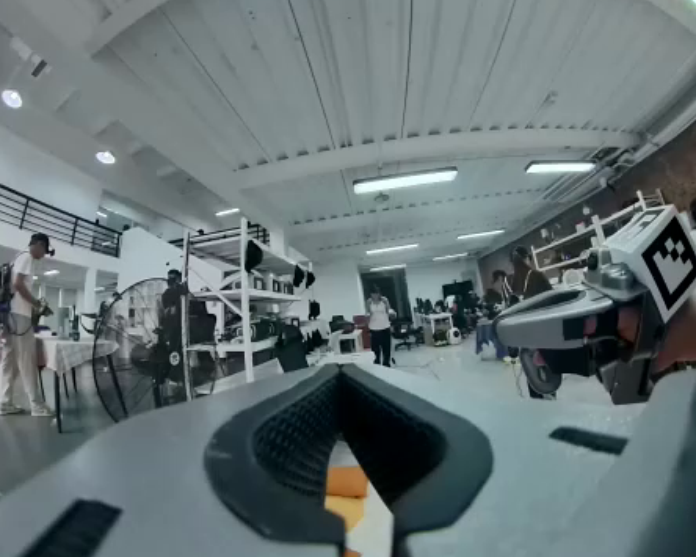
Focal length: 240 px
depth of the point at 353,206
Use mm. 3985mm
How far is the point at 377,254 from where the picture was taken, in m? 5.957m
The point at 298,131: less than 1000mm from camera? no
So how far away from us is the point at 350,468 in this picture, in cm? 120.4cm
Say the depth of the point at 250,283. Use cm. 207.5cm
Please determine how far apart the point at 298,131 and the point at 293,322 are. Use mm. 2168mm
